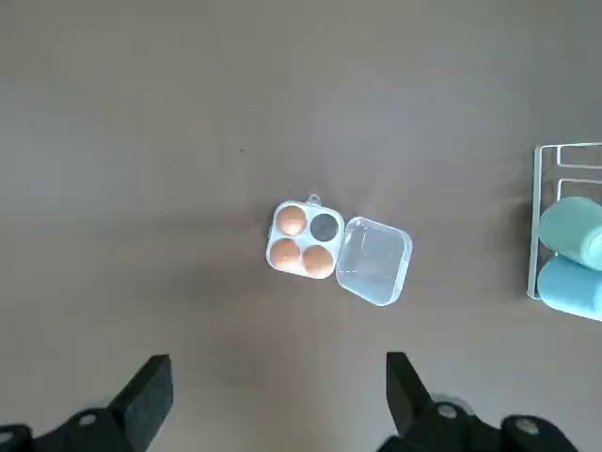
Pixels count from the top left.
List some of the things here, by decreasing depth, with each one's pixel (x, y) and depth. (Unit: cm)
- clear plastic egg carton: [324, 226]; 53.1 cm
- white wire rack: [561, 170]; 52.5 cm
- brown egg: [292, 220]; 50.8 cm
- brown egg: [284, 253]; 49.6 cm
- brown egg: [317, 260]; 49.4 cm
- light blue cup: [568, 286]; 43.1 cm
- light blue cup: [571, 227]; 42.0 cm

